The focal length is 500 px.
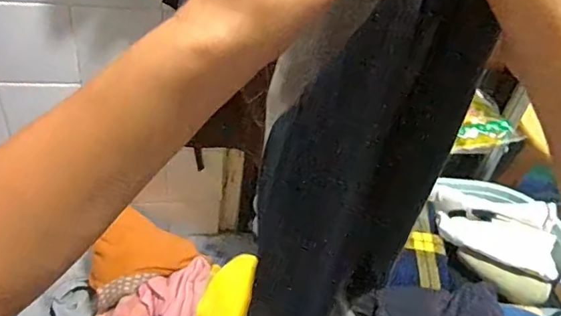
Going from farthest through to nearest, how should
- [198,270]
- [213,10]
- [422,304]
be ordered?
[198,270] → [422,304] → [213,10]

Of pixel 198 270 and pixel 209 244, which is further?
pixel 209 244

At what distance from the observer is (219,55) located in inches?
7.95

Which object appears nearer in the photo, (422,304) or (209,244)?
(422,304)

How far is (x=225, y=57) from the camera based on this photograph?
0.205 m

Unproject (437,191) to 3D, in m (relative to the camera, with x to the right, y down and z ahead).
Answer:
(0.268, 0.060, 0.888)

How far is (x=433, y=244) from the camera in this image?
0.787 m

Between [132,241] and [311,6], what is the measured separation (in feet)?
3.004

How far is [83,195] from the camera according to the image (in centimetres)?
22.7

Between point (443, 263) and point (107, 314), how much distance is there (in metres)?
0.607

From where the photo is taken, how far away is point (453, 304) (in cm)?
73.6

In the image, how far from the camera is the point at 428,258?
0.765m

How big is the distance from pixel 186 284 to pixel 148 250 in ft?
0.622

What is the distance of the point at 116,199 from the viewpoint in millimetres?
243

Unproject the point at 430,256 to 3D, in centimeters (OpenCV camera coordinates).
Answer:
(22.3, 15.0, 76.8)

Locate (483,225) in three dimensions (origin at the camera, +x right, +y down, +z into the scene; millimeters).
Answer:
(320, 109, 821)

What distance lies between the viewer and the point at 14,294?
243 mm

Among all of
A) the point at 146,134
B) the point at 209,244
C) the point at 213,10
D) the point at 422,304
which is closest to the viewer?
the point at 213,10

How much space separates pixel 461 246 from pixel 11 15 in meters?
0.810

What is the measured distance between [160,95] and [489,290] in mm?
683

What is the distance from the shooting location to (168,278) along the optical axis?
946 mm

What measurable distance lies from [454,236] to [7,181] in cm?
71.2
